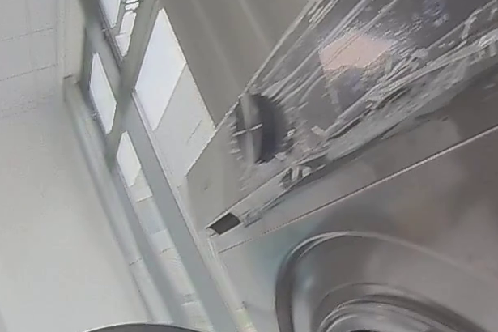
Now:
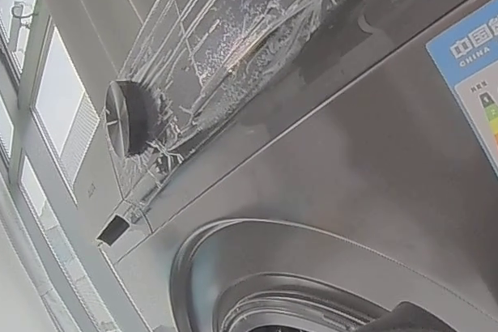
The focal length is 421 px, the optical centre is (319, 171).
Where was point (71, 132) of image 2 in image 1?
[168, 109]
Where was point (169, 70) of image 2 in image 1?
[304, 92]
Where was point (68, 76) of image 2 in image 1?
[171, 59]
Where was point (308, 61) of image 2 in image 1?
[447, 108]
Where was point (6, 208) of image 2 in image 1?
[101, 179]
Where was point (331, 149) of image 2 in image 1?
[459, 186]
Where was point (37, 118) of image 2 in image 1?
[136, 96]
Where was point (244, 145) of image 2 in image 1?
[373, 170]
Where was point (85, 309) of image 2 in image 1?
[168, 280]
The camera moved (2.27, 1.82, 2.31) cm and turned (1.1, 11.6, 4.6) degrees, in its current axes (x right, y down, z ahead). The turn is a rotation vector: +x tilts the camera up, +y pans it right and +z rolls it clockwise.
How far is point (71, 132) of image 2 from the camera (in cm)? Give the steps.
Match in image 1: (168, 109)
Lens distortion: too large to triangulate
Depth ≈ 218.4 cm
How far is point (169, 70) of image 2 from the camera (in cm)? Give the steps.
Match in image 1: (304, 92)
Lens distortion: too large to triangulate
Depth ≈ 25.2 cm
